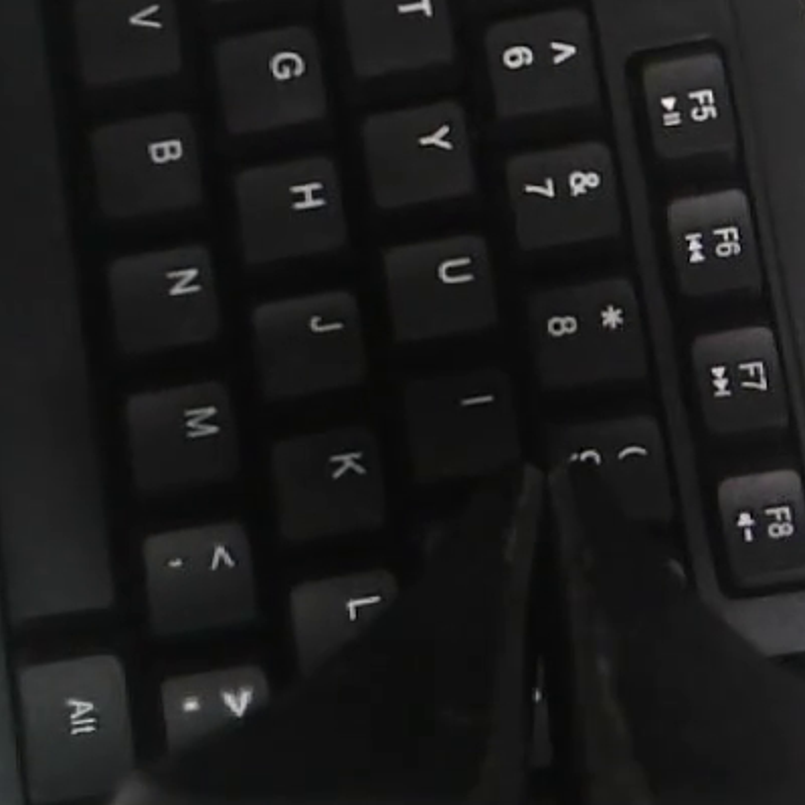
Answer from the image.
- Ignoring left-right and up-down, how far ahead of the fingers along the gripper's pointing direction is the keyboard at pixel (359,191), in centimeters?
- About 4cm.
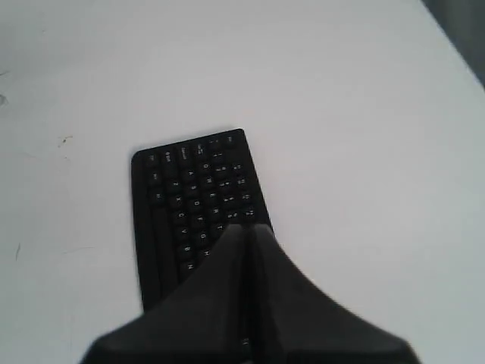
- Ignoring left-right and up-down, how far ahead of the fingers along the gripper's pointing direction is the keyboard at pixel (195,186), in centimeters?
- About 29cm.
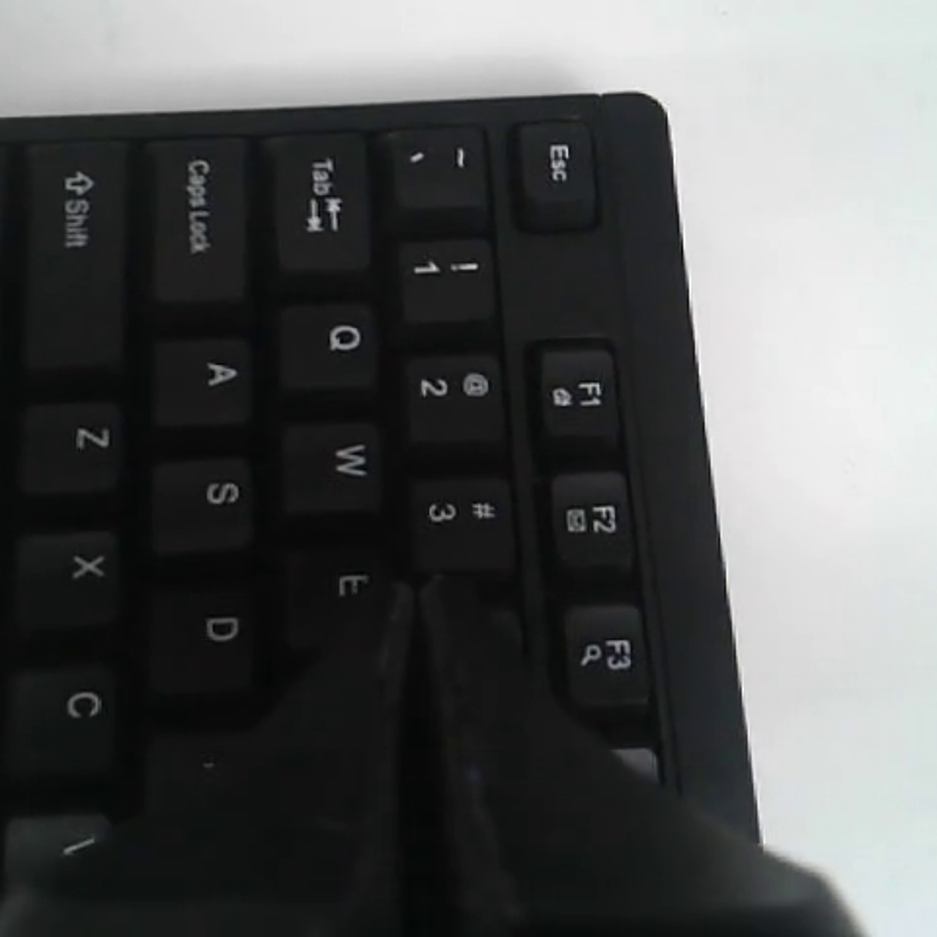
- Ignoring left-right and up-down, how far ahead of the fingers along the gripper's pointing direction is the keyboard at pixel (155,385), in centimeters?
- About 4cm.
